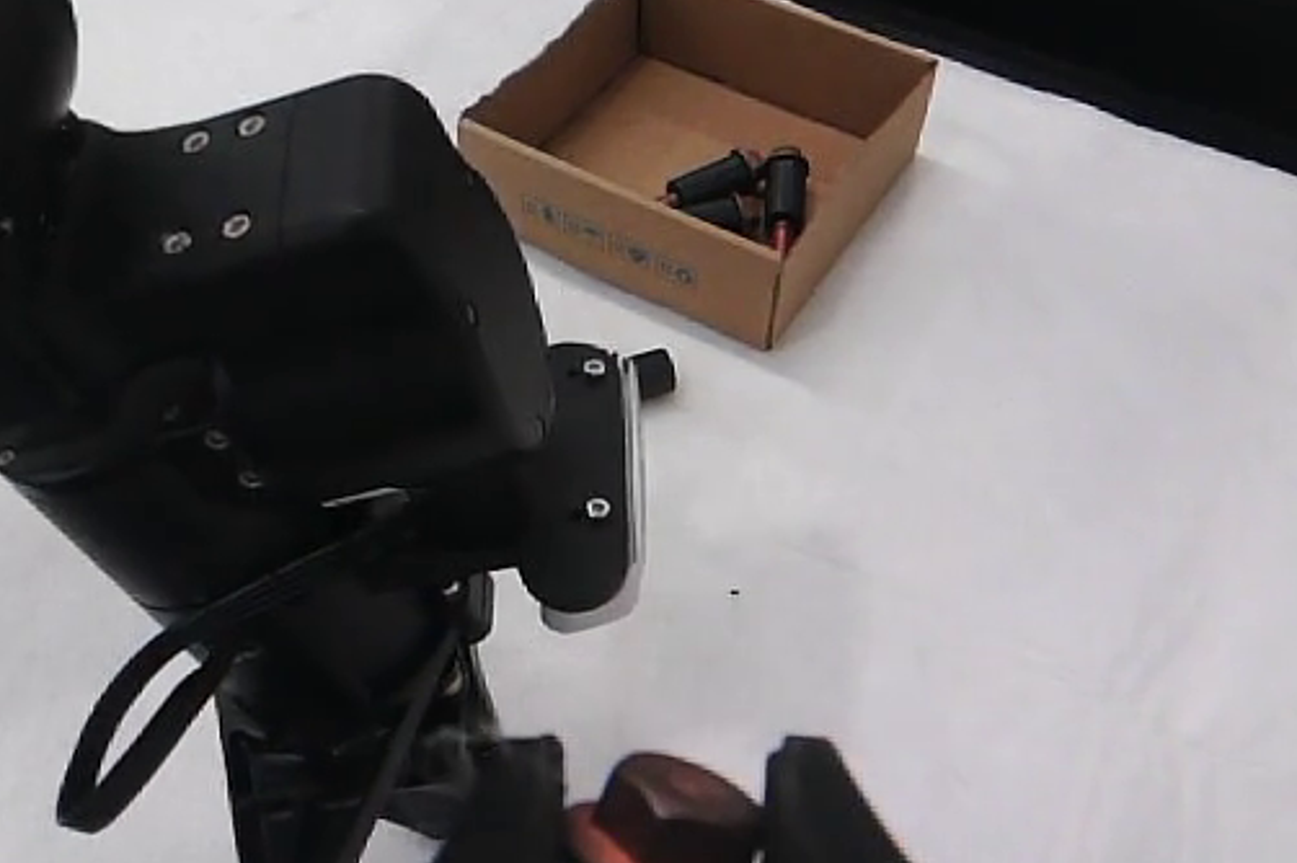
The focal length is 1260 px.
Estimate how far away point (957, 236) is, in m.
0.56
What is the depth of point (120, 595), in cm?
44.2
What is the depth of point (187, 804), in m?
0.40
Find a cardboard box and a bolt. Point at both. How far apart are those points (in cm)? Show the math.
Cardboard box: at (613, 228), depth ≈ 50.9 cm
Bolt: at (662, 846), depth ≈ 10.1 cm
Offset across the image ≈ 12.1 cm
Depth offset = 50.9 - 10.1 = 40.8 cm
Distance = √(offset across the image² + depth offset²) = √(12.1² + 40.8²) = 42.6 cm
